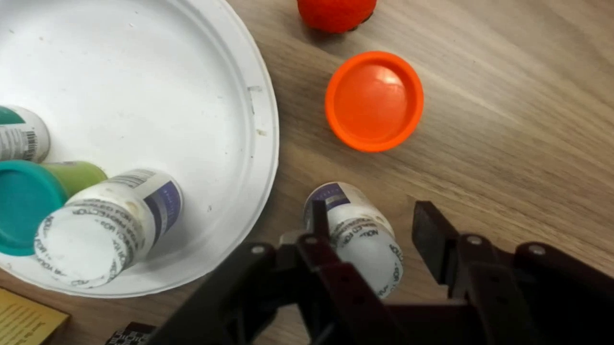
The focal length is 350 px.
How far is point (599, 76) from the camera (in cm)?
23.9
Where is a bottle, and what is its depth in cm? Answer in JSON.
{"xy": [363, 229], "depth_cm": 16.3}
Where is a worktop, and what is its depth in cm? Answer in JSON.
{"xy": [517, 158], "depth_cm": 24.7}
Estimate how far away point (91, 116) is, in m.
0.229
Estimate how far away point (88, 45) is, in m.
0.220
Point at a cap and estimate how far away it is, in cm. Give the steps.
Pixel: (371, 261)
Endpoints: (349, 229), (399, 280)
Size in pixels = sqrt((399 - 349)**2 + (280 - 229)**2) = 71 px
Physical size ~ 3.5 cm
Depth = focal length * physical size / size in pixels = 350 * 3.5 / 71 = 17.3 cm
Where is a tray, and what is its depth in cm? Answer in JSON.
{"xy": [202, 115], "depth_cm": 23.0}
